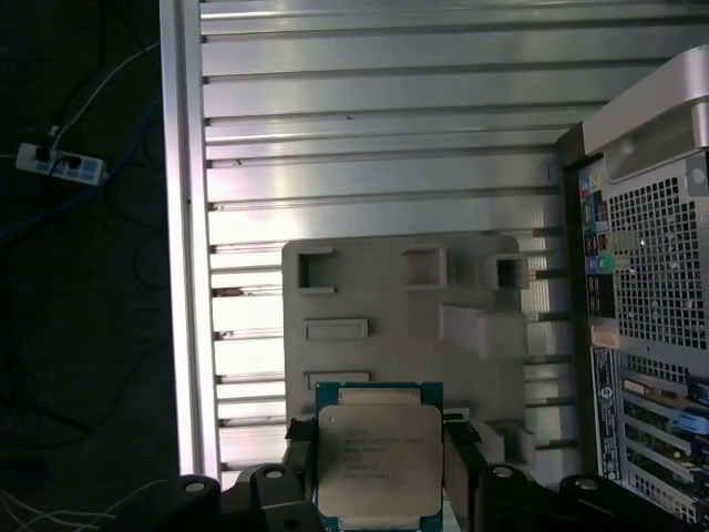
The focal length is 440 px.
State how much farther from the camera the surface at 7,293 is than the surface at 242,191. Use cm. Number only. 77.8
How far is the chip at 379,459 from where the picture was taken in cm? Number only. 14.4
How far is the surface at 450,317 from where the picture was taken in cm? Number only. 37.2
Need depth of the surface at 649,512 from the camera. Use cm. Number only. 9.1
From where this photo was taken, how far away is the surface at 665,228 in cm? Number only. 29.6
